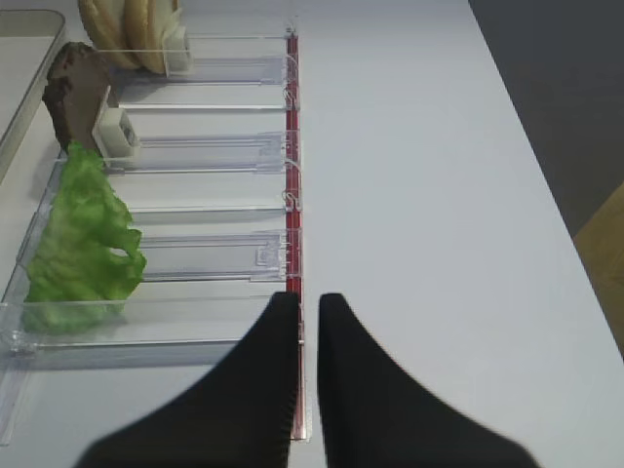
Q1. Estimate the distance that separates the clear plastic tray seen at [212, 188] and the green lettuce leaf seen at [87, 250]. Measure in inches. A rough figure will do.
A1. around 5 inches

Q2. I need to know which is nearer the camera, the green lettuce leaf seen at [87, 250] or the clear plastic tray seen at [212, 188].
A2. the green lettuce leaf

